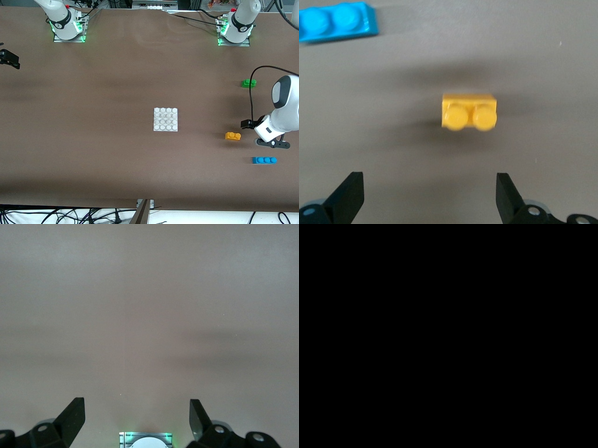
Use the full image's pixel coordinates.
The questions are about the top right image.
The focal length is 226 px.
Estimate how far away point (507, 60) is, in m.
0.28
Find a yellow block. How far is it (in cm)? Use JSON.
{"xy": [468, 111], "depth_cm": 25.5}
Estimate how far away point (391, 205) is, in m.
0.33
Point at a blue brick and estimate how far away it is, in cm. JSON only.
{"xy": [321, 21], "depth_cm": 22.4}
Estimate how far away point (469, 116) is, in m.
0.25
